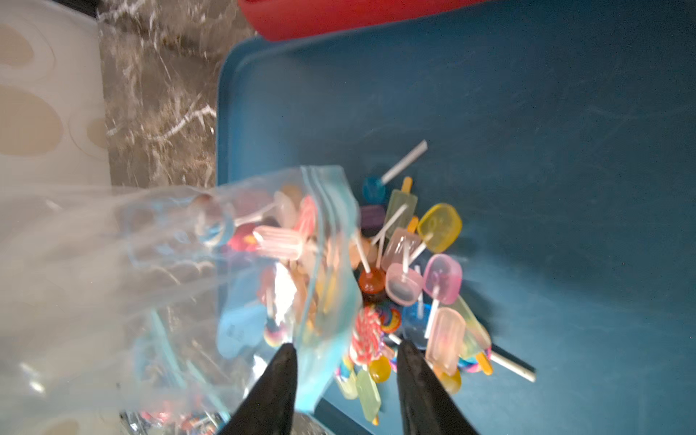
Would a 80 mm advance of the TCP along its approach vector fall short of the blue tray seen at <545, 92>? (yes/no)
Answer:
No
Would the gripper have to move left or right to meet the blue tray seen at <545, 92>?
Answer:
That's right.
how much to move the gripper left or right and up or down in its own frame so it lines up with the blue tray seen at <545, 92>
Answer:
You'd move 84 mm to the right and 85 mm up.
